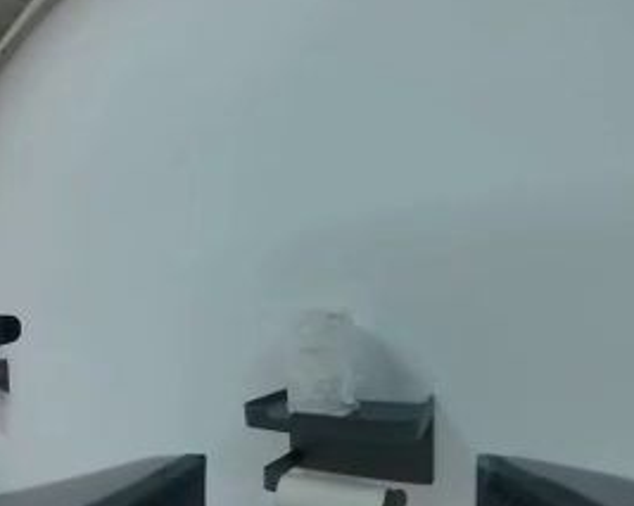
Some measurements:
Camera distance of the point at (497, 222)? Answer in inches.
12.9 inches
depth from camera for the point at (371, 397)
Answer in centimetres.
35.3 centimetres
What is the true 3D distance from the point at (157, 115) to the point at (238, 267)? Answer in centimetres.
35.6 centimetres
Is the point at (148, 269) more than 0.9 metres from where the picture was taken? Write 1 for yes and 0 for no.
0
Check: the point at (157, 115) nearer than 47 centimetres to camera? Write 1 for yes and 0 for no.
0
